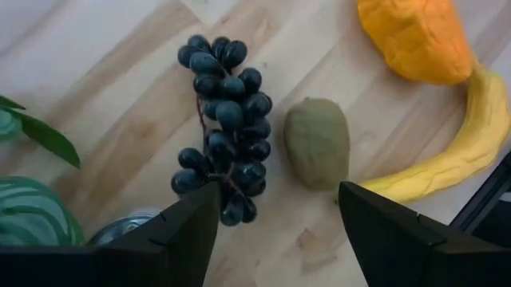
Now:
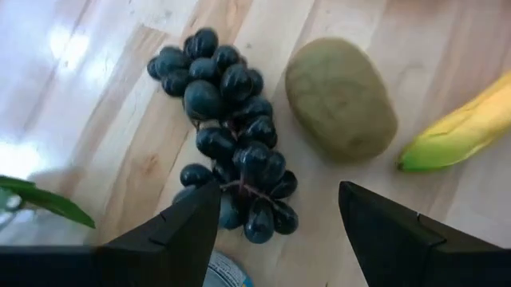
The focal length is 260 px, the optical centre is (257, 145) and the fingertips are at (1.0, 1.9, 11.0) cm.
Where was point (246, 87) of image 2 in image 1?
[261, 113]
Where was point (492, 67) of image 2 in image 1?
[413, 153]
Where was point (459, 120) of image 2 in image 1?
[383, 187]
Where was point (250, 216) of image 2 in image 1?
[228, 204]
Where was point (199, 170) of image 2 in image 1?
[195, 154]
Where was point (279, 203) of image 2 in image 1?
[248, 200]
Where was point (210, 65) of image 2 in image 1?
[239, 86]
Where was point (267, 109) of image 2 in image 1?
[267, 133]
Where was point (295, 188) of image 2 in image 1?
[262, 192]
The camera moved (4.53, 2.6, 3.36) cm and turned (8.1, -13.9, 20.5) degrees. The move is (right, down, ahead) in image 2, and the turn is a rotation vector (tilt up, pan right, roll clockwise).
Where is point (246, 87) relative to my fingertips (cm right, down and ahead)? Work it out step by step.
Match in image 1: (261, 113)
Lens distortion: small
With the camera's turn undone = (261, 113) rotated by (-8.1, 13.9, -20.5) degrees = (319, 138)
Parallax in x = 319 − 246 = 73 px
Pixels from centre = 319 − 257 = 62 px
Depth = (focal length × move right − pixels from centre × move ahead) / parallax = (260 × 4.53 − 62 × 3.36) / 73 = (1177.8 − 208.32) / 73 = 969.48 / 73 = 13.3 cm
Right of the camera = (x − centre x) × depth / focal length = (246 − 257) × 13.3 / 260 = -0.6 cm
Down from the camera = (y − centre y) × depth / focal length = (87 − 145) × 13.3 / 260 = -3.0 cm
From the fingertips = (right, down, depth) − fingertips = (-0.6, -3.0, 13.3) − (1.0, 1.9, 11.0) = (-1.6, -4.9, 2.3) cm
Is that point where the fingertips would close? no
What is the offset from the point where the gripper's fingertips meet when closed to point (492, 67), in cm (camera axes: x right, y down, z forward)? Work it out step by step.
Match in image 1: (413, 153)
Lens distortion: small
With the camera's turn undone = (413, 153) rotated by (-8.1, 13.9, -20.5) degrees = (512, 115)
Parallax in y = 115 − 67 = 48 px
Pixels from centre = 115 − 145 = -30 px
Depth = (focal length × move down − pixels from centre × move ahead) / parallax = (260 × 2.6 − (-30) × 3.36) / 48 = (676 − (-100.8)) / 48 = 776.8 / 48 = 16.2 cm
Right of the camera ≈ 14.8 cm
Down from the camera ≈ -5.0 cm
From the fingertips = (right, down, depth) − fingertips = (14.8, -5.0, 16.2) − (1.0, 1.9, 11.0) = (13.8, -6.9, 5.2) cm
Is that point where the fingertips would close? no
